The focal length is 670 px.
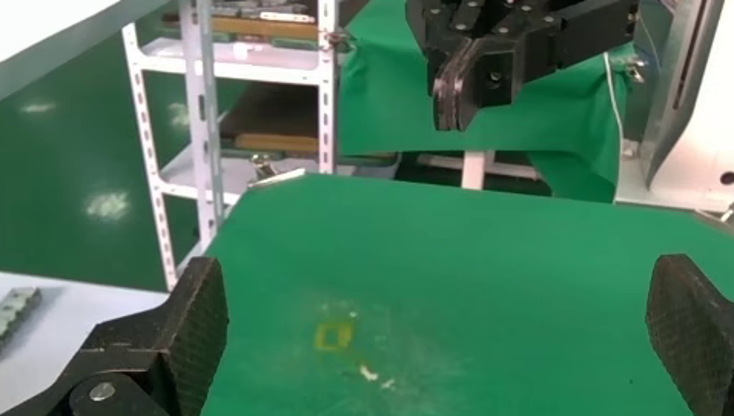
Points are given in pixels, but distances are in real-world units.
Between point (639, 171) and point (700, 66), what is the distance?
43.6 cm

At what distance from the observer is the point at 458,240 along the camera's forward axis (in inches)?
28.84

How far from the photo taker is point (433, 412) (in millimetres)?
522

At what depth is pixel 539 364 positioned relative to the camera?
0.571 meters

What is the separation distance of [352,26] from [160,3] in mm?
893

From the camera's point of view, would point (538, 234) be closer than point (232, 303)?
No

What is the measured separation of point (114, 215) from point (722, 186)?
78.71 inches

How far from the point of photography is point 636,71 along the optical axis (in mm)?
1324

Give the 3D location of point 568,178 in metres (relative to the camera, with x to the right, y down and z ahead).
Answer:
(0.470, -0.067, 1.542)

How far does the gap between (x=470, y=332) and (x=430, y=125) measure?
34.89 inches

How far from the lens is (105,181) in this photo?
2531 mm

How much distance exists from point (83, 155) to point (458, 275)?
2.373 meters

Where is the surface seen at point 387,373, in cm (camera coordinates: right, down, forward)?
(1.8, 13.9, 55.6)

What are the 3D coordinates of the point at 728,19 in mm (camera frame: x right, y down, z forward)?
(980, -512, 1787)

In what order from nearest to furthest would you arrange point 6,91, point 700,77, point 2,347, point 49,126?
point 6,91 < point 2,347 < point 700,77 < point 49,126

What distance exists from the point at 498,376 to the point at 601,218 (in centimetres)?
30.9

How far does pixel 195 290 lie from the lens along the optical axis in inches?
5.41

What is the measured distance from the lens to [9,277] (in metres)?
0.832

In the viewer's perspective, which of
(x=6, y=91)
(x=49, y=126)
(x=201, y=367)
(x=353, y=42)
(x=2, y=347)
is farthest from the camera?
(x=49, y=126)

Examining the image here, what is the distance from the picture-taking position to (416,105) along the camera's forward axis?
55.74 inches

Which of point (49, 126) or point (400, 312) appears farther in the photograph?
point (49, 126)

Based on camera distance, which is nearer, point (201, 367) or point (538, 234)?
point (201, 367)

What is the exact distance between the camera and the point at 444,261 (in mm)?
697
